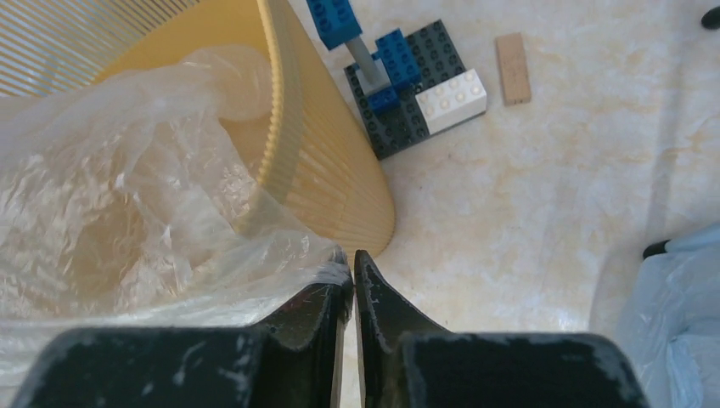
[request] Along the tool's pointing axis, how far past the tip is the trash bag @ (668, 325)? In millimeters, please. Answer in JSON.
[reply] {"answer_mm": 30}
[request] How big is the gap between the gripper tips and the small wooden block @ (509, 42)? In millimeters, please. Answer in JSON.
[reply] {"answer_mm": 355}
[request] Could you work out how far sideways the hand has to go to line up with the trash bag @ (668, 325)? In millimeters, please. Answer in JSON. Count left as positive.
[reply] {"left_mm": -242}
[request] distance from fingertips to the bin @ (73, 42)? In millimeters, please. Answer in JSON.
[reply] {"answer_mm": 358}
